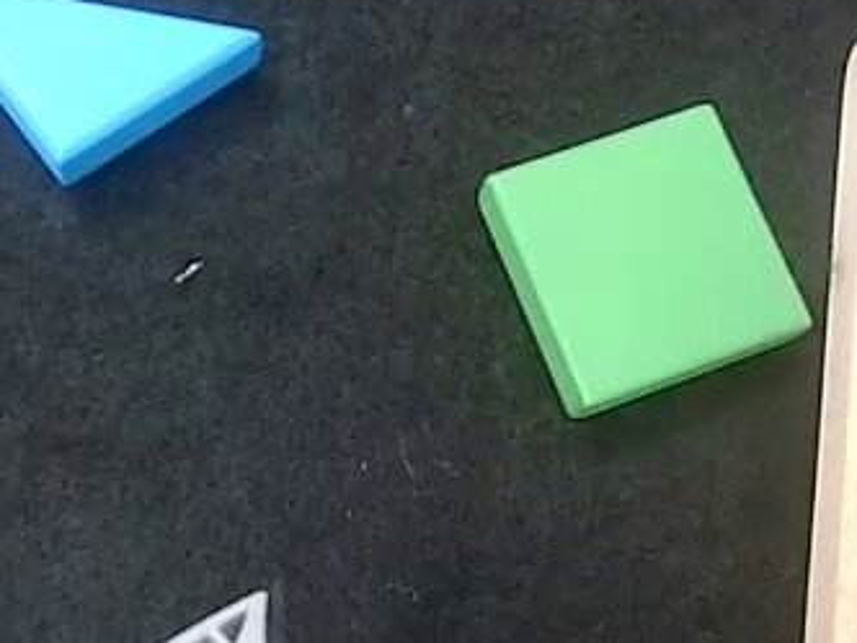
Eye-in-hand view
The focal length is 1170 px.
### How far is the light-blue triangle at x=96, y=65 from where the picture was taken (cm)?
Roughly 15.9 centimetres from the viewpoint.

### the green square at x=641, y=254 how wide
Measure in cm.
roughly 3.5 centimetres

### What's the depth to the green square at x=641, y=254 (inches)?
Maybe 6.3 inches.

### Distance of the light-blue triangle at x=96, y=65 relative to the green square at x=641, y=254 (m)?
0.078 metres

